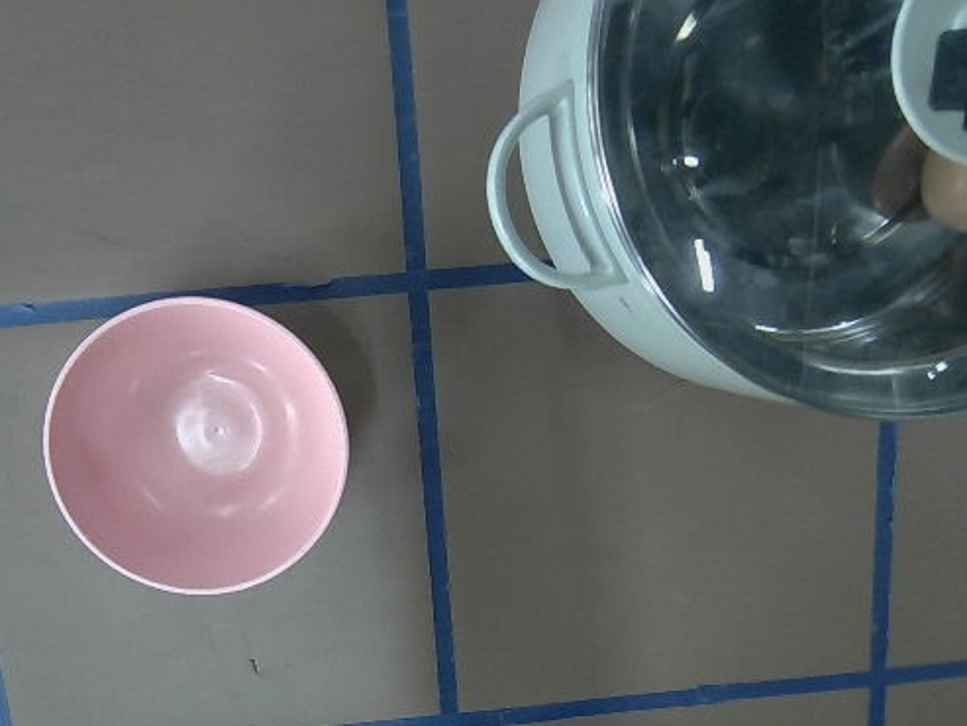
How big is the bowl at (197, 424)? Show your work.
Physical span ~ 13.3 cm
Edges: (44, 445), (348, 445)
Apparent span = 348 - 44 = 304 px
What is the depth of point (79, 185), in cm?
42.9
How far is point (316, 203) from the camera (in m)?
0.435
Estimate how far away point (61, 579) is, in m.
0.470
